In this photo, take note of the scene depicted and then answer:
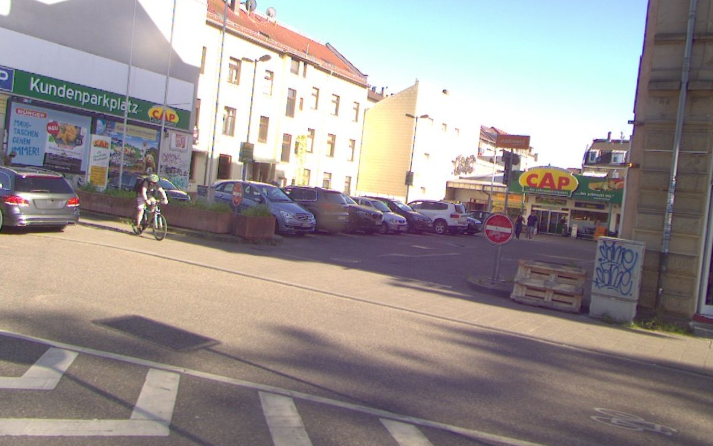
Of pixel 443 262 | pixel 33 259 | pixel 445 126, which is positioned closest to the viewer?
pixel 33 259

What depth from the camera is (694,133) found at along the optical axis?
9.68 m

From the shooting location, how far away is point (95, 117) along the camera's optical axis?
2897cm

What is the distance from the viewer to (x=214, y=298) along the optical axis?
9049 millimetres

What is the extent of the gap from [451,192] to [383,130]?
34.8ft

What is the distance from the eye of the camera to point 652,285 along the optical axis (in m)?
10.0

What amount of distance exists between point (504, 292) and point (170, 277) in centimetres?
636

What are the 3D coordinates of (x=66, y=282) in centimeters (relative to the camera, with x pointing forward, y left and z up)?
(894, 421, -83)

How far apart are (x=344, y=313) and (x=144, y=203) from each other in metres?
8.59

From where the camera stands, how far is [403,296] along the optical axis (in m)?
11.2

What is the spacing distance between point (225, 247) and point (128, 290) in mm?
6914

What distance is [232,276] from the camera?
12075 millimetres

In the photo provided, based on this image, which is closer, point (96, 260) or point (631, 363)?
point (631, 363)

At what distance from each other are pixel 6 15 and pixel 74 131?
210 inches

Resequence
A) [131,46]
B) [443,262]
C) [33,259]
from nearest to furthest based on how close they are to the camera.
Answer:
[33,259], [443,262], [131,46]

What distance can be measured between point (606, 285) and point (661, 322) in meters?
1.07

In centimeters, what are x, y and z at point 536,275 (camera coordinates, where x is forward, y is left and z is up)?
(1128, -353, -99)

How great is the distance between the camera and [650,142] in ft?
33.0

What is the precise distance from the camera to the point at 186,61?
33575 mm

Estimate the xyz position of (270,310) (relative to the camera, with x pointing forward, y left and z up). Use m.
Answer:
(8.63, 1.22, -1.22)

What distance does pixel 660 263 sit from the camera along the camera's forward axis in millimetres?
9891

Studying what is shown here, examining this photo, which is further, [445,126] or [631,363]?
[445,126]

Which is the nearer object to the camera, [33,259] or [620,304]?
[620,304]
